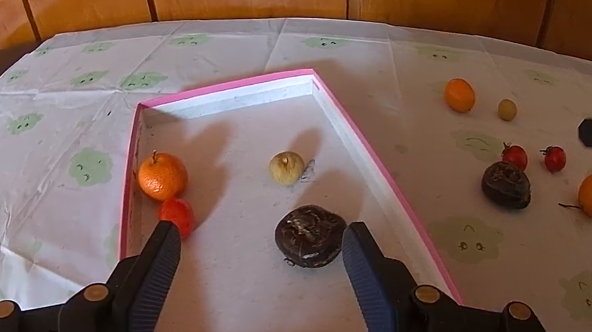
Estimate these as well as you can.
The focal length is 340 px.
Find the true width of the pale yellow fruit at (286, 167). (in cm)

2.6 cm.

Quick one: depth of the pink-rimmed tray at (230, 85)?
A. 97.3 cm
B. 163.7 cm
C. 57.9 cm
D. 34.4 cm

D

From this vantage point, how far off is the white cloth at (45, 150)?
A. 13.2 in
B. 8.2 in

A

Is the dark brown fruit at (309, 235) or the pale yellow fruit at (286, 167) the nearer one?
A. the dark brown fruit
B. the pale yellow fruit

A

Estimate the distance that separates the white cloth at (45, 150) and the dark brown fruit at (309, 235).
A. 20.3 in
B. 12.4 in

B

